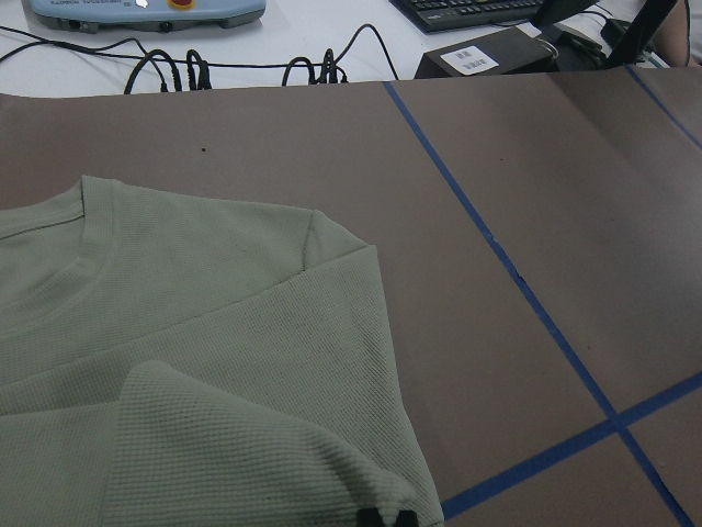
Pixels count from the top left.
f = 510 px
- Check whether the surface at 677,447 lies at a greater depth than the surface at 199,374. (yes/no)
= Yes.
- How far into the scene is the surface at 230,276, counting from the camera? Give it in metres.
= 0.360
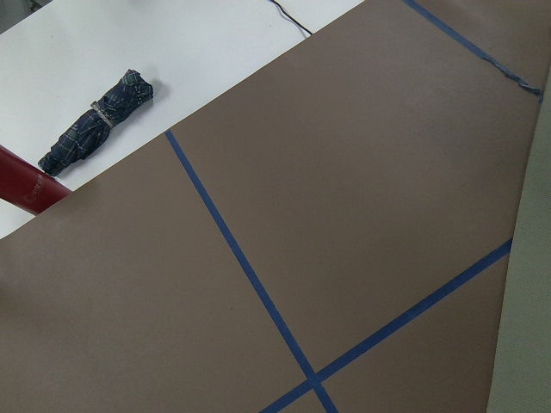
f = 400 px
- Check whether the surface at 95,53 lies at a greater depth than the surface at 169,145. (yes/no)
= Yes.
- How far into the scene is the surface at 508,255, counting from the camera? Give it in metres.
= 0.414
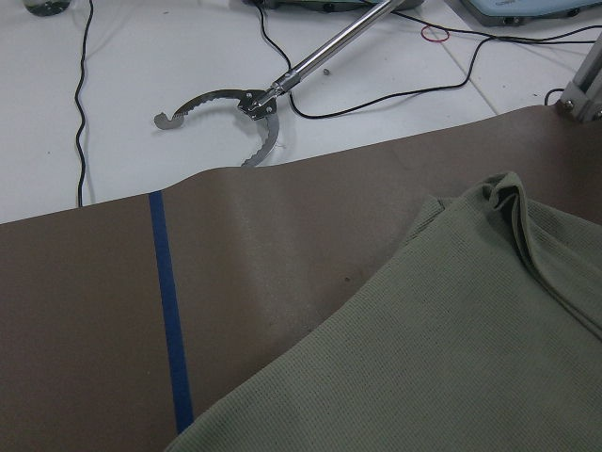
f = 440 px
- Check whether the surface at 532,158 lies at a greater depth than the surface at 418,260. (yes/no)
= Yes.
- How far into the scene is the surface at 385,257, counting from the camera? Give it in metres.
= 0.316
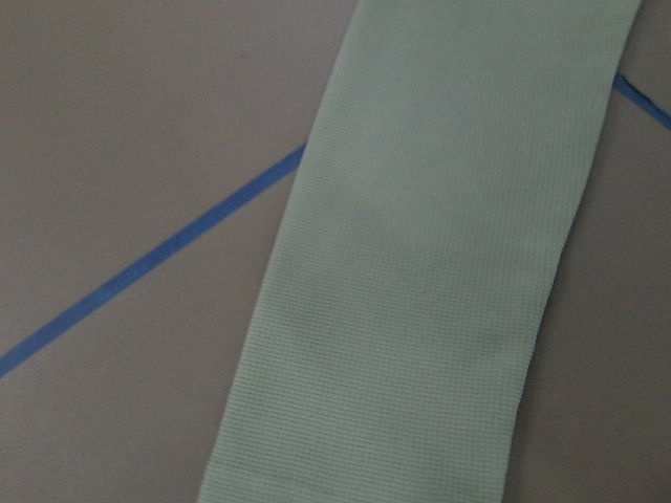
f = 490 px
- Check whether the surface at 490,442 lies at a greater depth than the surface at 155,231. (yes/no)
= No.
- How far into the scene is the surface at 420,389, counting from the camera? Give it in metres.
= 0.213
